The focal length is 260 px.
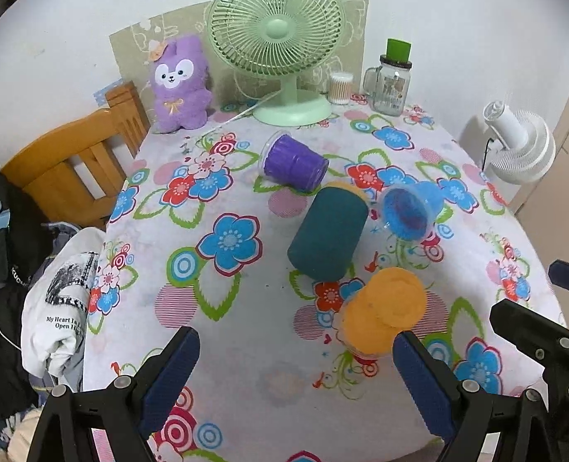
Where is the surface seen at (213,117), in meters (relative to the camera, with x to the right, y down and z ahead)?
(-0.167, -0.270, 0.541)

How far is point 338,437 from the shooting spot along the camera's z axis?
17.5cm

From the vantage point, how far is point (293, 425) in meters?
0.186

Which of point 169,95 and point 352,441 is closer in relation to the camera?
point 352,441

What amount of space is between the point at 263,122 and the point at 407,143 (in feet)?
0.971

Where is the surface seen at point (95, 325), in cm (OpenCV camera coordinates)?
(-25.2, 11.5, 25.0)

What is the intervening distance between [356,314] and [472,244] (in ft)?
0.775

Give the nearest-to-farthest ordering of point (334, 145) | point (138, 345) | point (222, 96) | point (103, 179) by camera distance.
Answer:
point (138, 345) < point (334, 145) < point (222, 96) < point (103, 179)

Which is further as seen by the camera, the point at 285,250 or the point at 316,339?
the point at 285,250

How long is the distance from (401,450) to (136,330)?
0.319m

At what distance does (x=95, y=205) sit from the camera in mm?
685

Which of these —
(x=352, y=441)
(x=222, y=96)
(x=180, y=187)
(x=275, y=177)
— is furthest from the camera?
(x=222, y=96)

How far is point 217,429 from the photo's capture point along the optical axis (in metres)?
0.184

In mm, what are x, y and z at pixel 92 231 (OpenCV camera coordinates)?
(-524, -16, 551)

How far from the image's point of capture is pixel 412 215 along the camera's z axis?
0.294 m

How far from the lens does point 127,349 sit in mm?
234

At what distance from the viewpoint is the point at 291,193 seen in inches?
14.33

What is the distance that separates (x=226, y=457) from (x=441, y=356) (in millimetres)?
246

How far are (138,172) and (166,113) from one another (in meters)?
0.149

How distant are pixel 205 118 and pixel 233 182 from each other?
0.240m

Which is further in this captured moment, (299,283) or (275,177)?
(275,177)

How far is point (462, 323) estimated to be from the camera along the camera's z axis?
23.0 cm

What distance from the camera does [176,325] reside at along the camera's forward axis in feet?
0.832
